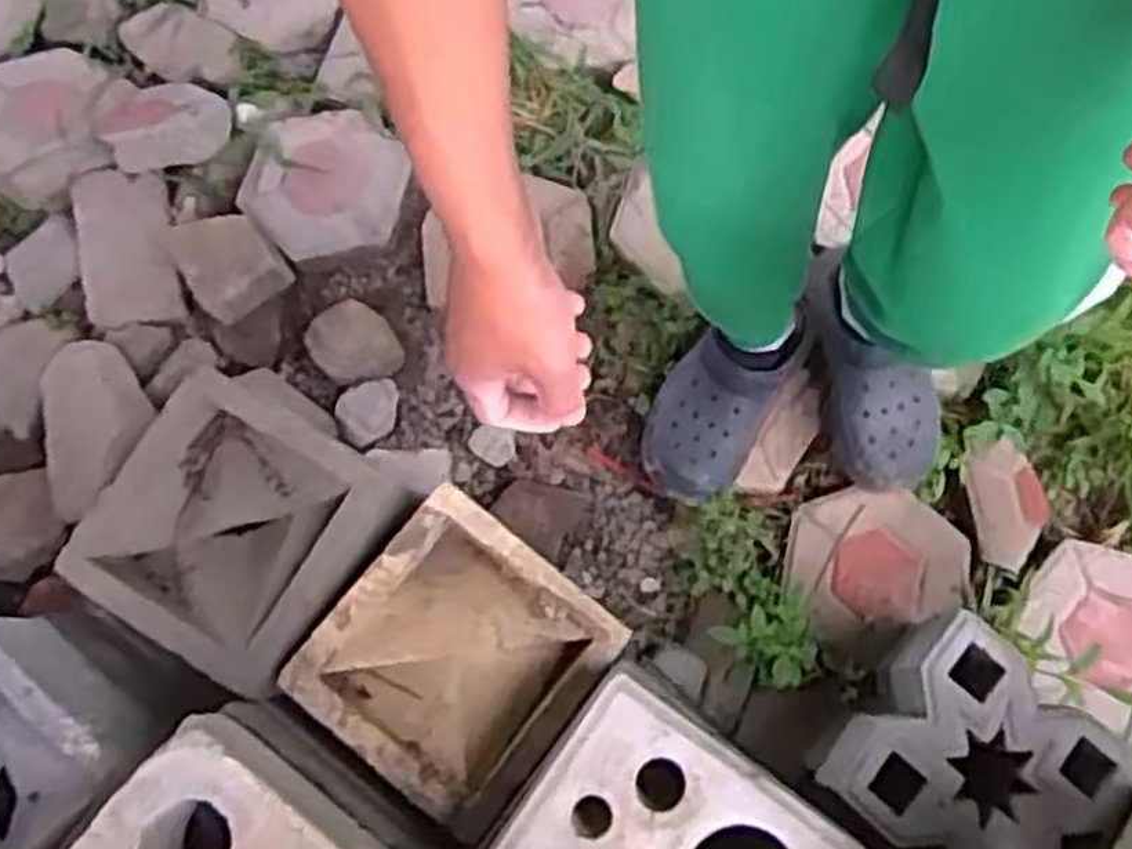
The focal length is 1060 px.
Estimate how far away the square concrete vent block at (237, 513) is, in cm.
85.8
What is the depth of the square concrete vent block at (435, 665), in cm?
83.8
